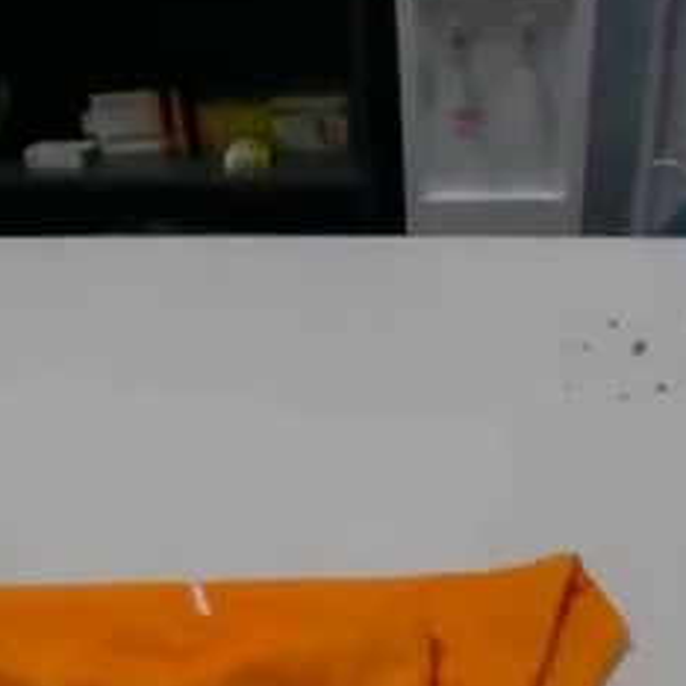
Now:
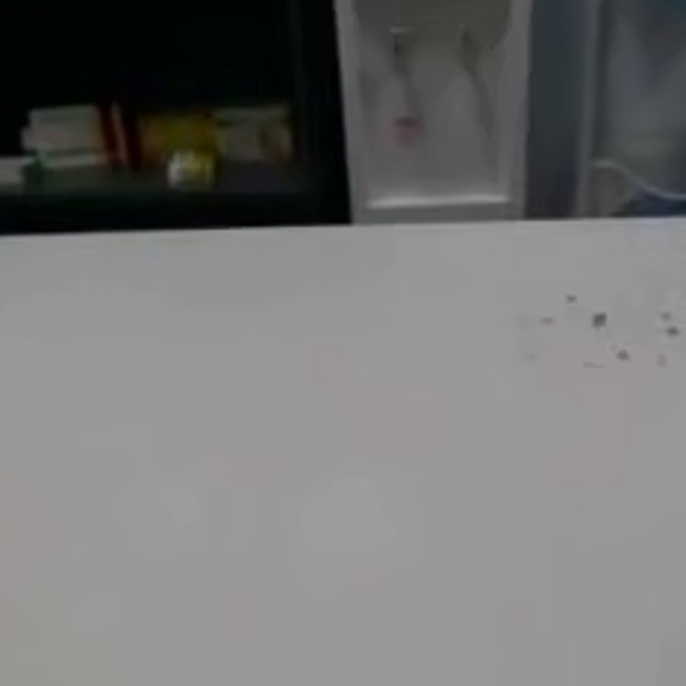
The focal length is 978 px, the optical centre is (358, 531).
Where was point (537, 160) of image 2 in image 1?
[596, 156]
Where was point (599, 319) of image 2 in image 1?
[639, 347]
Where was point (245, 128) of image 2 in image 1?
[303, 116]
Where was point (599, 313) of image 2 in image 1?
[639, 340]
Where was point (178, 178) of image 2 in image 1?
[234, 166]
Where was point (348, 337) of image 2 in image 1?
[388, 357]
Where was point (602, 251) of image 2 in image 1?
[650, 273]
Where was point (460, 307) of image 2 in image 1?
[502, 329]
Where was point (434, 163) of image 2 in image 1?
[491, 158]
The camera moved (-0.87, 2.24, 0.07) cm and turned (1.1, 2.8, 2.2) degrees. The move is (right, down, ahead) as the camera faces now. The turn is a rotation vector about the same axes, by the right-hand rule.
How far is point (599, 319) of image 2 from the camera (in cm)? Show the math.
Same point in image 1: (639, 347)
Lens distortion: small
Corrected for the turn = (639, 347) rotated by (-1.1, -2.8, -2.2) degrees = (580, 359)
Disparity in y = 359 - 319 = 40 px
Pixels from centre = 359 - 531 = -172 px
Depth = (focal length * move down - pixels from centre * move ahead) / disparity = (978 * 2.24 - (-172) * 0.07) / 40 = (2190.72 - (-12.04)) / 40 = 2202.76 / 40 = 55.1 cm
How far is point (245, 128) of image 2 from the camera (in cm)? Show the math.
Same point in image 1: (303, 116)
Lens distortion: small
Corrected for the turn = (303, 116) rotated by (-1.1, -2.8, -2.2) degrees = (240, 140)
Disparity in y = 140 - 128 = 12 px
Pixels from centre = 140 - 531 = -391 px
Depth = (focal length * move down - pixels from centre * move ahead) / disparity = (978 * 2.24 - (-391) * 0.07) / 12 = (2190.72 - (-27.37)) / 12 = 2218.09 / 12 = 184.8 cm
